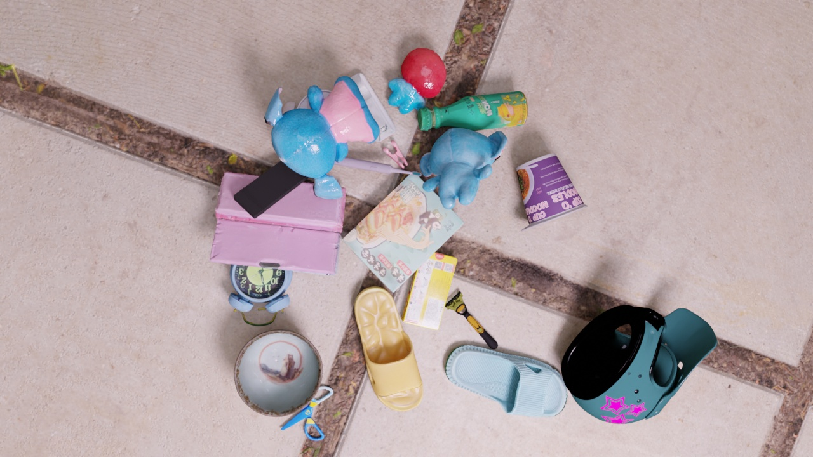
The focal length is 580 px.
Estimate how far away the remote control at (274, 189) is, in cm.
107.0
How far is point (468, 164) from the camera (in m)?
1.033
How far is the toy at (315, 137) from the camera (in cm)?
103.2
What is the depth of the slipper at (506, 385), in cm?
118.5
